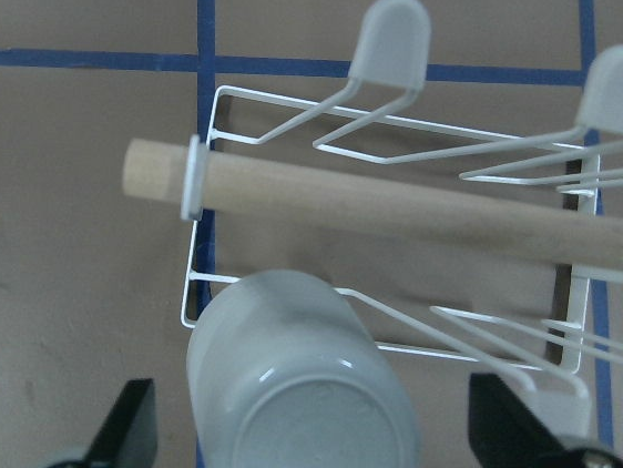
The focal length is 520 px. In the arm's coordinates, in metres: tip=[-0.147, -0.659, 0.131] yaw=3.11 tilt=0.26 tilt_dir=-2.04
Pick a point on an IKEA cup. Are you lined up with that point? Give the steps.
IKEA cup: at (295, 386)
Spot straight below the gripper: (308, 387)
Error right in the image ≈ -0.008 m
Error up in the image ≈ 0.008 m
Image right, in the arm's axes = (cos(yaw), sin(yaw)) = (cos(3.11), sin(3.11)) = (-1.000, 0.032)
Image up, in the arm's axes = (-sin(yaw), cos(yaw)) = (-0.032, -1.000)
Move = error right × image right + error up × image up = -0.008 × (-1.000, 0.032) + 0.008 × (-0.032, -1.000) = (0.008, -0.008) m
Goal = tip + move = (-0.147, -0.659) + (0.008, -0.008) = (-0.139, -0.667) m
Length of the move = √(0.008² + (-0.008)²) = 0.011 m
Lined up (within 0.02 m)? 0.011 < 0.02, so yes
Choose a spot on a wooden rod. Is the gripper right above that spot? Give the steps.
Wooden rod: at (380, 202)
Spot straight below the gripper: (308, 387)
Error right in the image ≈ 0.010 m
Error up in the image ≈ 0.052 m
Image right, in the arm's axes = (cos(yaw), sin(yaw)) = (cos(3.11), sin(3.11)) = (-1.000, 0.032)
Image up, in the arm's axes = (-sin(yaw), cos(yaw)) = (-0.032, -1.000)
Move = error right × image right + error up × image up = 0.010 × (-1.000, 0.032) + 0.052 × (-0.032, -1.000) = (-0.012, -0.052) m
Goal = tip + move = (-0.147, -0.659) + (-0.012, -0.052) = (-0.159, -0.711) m
Length of the move = √((-0.012)² + (-0.052)²) = 0.053 m
Lined up (within 0.02 m)? 0.053 ≥ 0.02, so no
